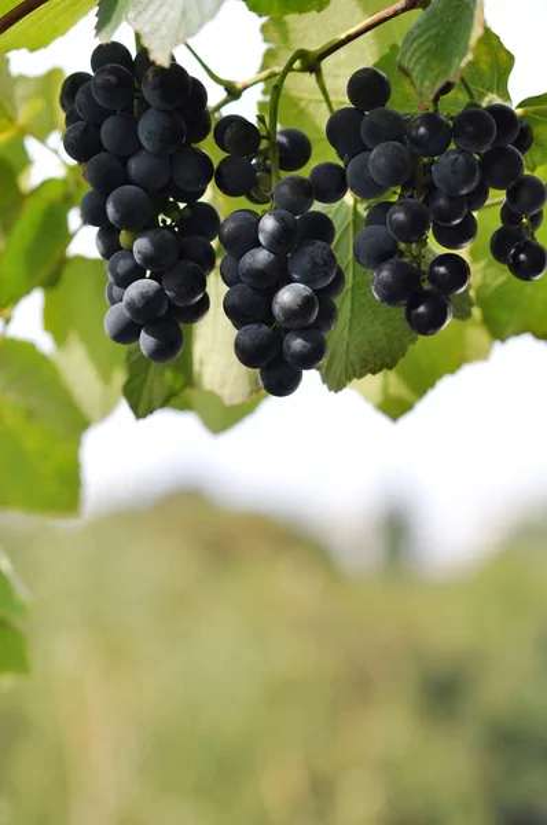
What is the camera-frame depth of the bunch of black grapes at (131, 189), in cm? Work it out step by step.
Opposite edges: (125, 46), (155, 362)
True span parallel to the image plane: about 12.5 cm
Span in the image = sqrt((155 - 125)^2 + (362 - 46)^2) = 317 px
Focal length: about 3050 px
Distance from the camera = focal length * true span / span in the image = 3050 * 12.5 / 317 = 120.3 cm
